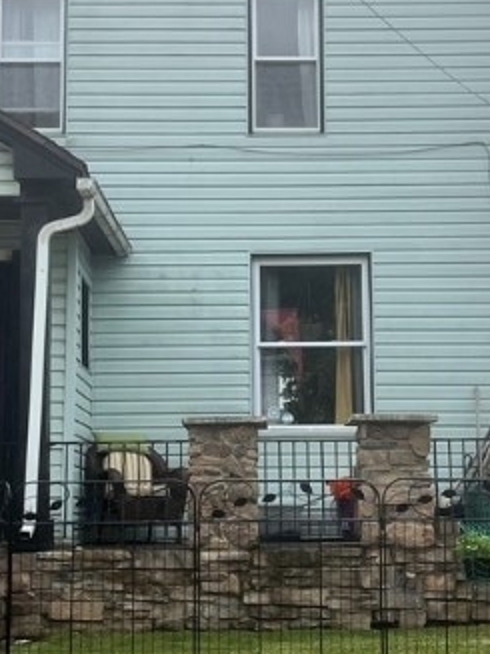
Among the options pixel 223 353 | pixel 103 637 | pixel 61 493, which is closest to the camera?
pixel 103 637

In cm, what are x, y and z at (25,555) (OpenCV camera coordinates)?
(-151, 157, 780)

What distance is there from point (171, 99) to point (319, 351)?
280cm

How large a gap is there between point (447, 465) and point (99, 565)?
3722mm

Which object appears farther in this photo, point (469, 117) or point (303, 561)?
point (469, 117)

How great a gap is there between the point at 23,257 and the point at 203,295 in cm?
247

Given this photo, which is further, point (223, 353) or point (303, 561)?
point (223, 353)

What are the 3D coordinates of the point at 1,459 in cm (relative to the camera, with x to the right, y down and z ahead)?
(-190, 103, 885)

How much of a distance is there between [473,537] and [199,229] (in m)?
4.18

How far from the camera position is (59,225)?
27.9ft

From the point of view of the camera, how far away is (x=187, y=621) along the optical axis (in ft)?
24.8

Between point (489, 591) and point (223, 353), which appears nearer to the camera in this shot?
point (489, 591)

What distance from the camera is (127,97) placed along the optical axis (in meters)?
10.9

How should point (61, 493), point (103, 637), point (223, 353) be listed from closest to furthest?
point (103, 637), point (61, 493), point (223, 353)

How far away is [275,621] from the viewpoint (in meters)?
7.54

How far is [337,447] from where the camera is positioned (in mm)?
10139

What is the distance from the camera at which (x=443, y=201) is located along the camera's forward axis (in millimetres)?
10740

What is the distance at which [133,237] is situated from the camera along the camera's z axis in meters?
10.6

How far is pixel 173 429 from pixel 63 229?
261cm

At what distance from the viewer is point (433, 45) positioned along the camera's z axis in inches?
433

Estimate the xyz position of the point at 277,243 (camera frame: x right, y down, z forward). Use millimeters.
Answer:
(303, -792, 10654)

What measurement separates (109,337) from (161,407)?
811mm

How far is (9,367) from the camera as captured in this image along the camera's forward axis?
9.22 metres
